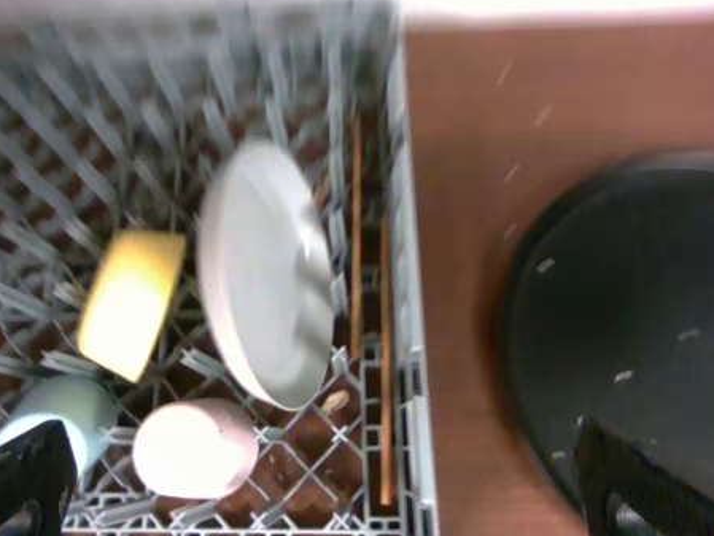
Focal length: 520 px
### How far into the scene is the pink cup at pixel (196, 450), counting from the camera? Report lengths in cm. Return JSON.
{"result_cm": 32.7}

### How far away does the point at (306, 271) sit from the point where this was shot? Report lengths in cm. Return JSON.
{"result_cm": 42.9}

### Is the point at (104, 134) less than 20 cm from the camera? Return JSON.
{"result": false}

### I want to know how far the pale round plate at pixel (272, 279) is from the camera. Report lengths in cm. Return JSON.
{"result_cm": 38.3}

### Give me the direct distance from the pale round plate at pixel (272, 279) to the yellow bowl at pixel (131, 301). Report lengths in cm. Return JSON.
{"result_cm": 10.3}

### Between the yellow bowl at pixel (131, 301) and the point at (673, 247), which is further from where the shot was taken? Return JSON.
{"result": "point at (673, 247)"}

